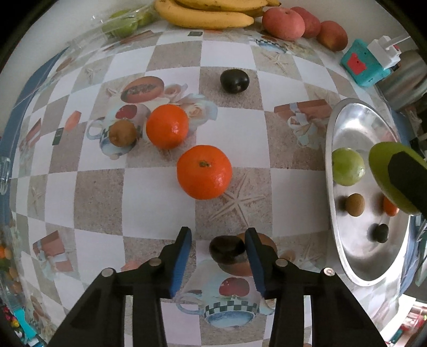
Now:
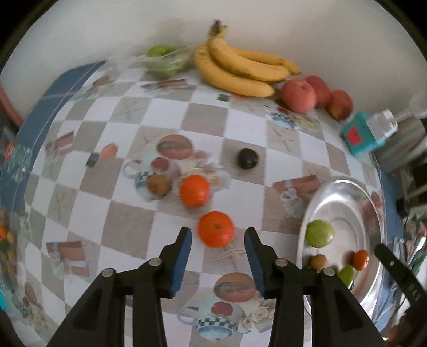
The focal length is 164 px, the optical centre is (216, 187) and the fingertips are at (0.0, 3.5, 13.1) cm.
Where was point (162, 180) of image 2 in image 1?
[125, 125]
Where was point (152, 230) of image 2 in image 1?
[123, 193]
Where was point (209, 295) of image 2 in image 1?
[213, 271]
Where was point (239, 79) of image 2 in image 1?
[209, 12]
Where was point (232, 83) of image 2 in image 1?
[202, 17]
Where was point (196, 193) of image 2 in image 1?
[167, 126]
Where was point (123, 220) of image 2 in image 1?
[92, 190]
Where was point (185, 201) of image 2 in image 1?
[155, 141]
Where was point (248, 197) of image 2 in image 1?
[244, 126]
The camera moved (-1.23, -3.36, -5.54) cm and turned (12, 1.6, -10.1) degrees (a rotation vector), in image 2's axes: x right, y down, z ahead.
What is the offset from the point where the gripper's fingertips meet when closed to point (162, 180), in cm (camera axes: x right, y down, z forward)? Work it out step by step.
Match in image 1: (125, 125)
Lens distortion: too large to triangulate
Depth by eye ≈ 18.2 cm
Right of the camera = (x − centre x) × depth / focal length = (162 − 216) × 18.2 / 164 = -6.0 cm
Down from the camera = (y − centre y) × depth / focal length = (180 − 187) × 18.2 / 164 = -0.8 cm
Offset = (right, down, depth) − fingertips = (-6.0, -0.8, 18.2) − (0.0, 3.5, 13.1) = (-6.0, -4.3, 5.1) cm
Between the fingers? no
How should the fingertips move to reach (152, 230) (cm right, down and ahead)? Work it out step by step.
Match in image 1: (123, 193)
Lens distortion: too large to triangulate
Depth by eye ≈ 18.2 cm
Right of the camera ≈ -7.6 cm
Down from the camera ≈ 5.1 cm
Offset = (right, down, depth) − fingertips = (-7.6, 5.1, 18.2) − (0.0, 3.5, 13.1) = (-7.6, 1.6, 5.1) cm
Between the fingers? no
